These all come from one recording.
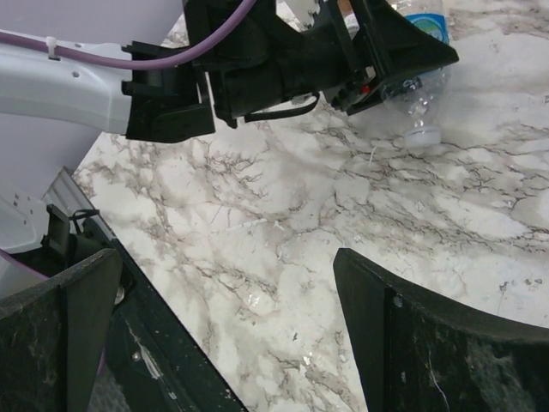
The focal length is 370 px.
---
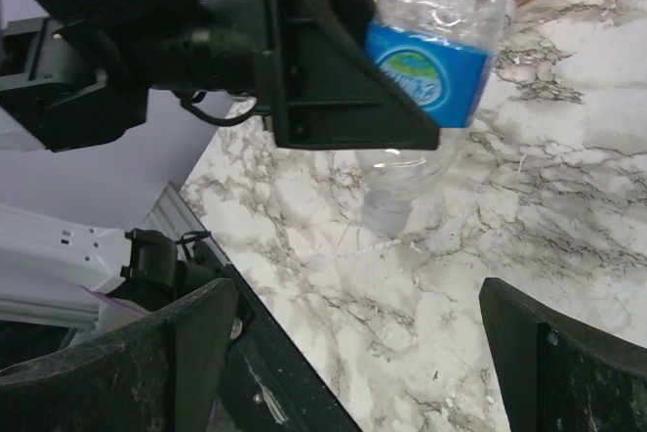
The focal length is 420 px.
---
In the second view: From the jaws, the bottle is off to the right as seen in the photo.
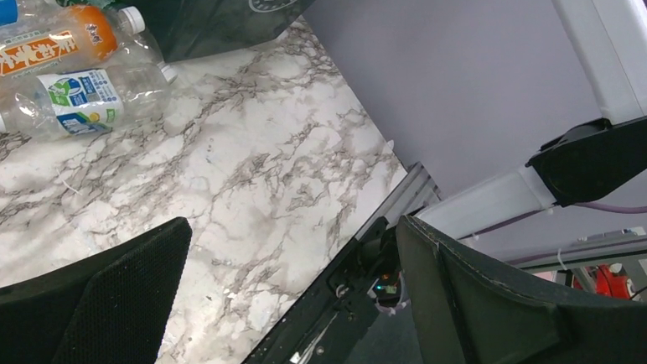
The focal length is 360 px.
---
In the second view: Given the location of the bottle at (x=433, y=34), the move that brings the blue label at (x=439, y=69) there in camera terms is 0.1 in to the left, 0.6 in up and 0.1 in back.
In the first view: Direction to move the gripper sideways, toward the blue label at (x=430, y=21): right.
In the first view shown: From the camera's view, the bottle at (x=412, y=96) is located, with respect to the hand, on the right.
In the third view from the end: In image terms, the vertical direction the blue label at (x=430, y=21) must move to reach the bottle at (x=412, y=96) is down.
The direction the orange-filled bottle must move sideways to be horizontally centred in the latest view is right.
